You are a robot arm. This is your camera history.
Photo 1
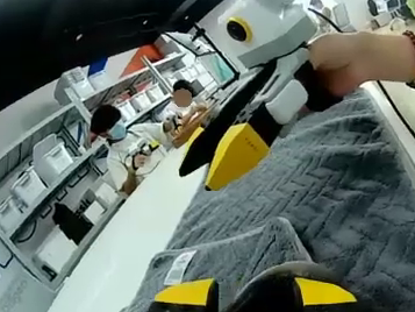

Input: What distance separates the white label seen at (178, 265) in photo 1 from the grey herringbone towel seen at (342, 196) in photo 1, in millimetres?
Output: about 194 mm
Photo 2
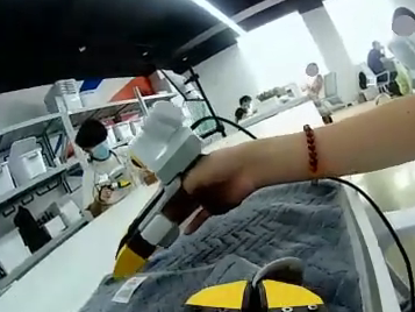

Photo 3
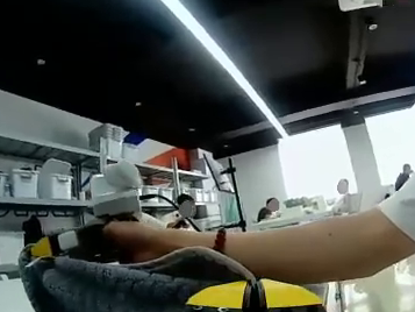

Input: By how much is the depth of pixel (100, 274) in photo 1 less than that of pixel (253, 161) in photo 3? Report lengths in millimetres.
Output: 5910 mm
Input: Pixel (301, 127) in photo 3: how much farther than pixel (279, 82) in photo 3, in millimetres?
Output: about 1834 mm
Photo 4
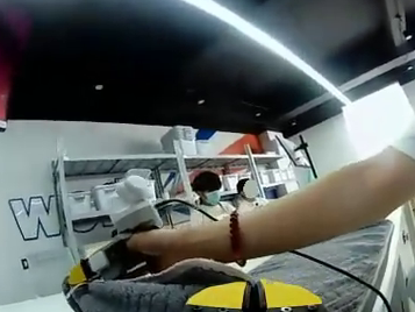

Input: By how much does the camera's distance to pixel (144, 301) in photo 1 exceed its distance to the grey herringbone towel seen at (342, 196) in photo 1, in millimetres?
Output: about 78 mm
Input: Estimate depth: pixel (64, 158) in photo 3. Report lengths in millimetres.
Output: about 2567 mm
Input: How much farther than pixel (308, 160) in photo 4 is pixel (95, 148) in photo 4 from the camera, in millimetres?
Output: about 666 mm
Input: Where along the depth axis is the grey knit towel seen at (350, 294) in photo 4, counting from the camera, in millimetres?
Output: about 229 mm
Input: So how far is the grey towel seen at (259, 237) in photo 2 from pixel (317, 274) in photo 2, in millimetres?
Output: about 102 mm
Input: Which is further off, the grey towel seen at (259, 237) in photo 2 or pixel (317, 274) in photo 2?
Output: the grey towel seen at (259, 237) in photo 2
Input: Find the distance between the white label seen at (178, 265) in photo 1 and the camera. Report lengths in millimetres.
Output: about 265 mm
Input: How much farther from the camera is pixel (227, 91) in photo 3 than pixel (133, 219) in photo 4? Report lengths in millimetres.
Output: 3569 mm
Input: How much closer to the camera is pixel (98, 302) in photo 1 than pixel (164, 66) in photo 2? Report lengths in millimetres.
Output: 4771 mm
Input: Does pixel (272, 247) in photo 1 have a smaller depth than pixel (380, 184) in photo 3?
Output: yes
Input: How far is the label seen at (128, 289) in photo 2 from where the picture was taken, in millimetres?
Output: about 251 mm
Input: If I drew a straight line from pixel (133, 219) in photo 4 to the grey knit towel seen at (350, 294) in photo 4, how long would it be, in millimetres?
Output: about 302 mm
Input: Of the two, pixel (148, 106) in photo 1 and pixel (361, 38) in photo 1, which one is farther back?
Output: pixel (148, 106) in photo 1
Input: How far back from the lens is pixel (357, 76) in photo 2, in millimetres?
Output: about 4754 mm
